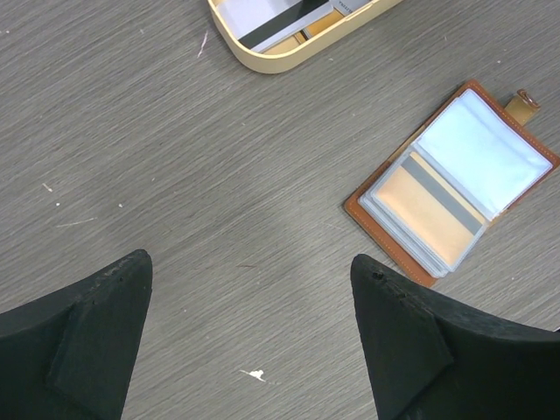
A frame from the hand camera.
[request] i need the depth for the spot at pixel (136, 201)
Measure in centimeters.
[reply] 32.3
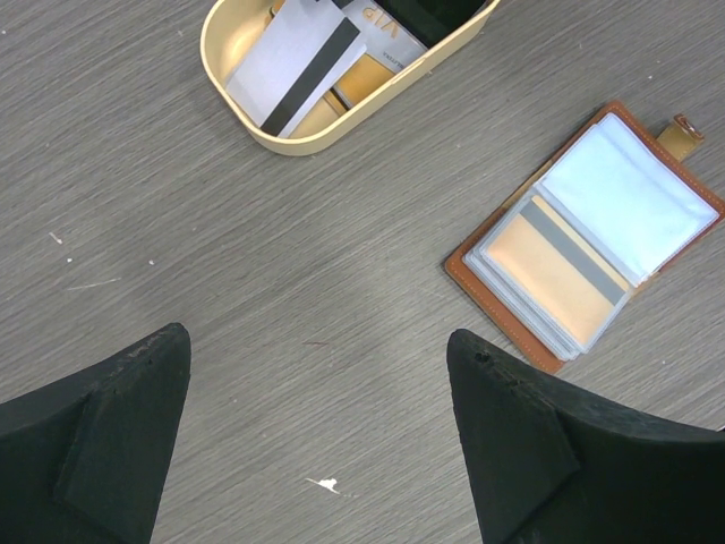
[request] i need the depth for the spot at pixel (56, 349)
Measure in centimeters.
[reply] 31.2
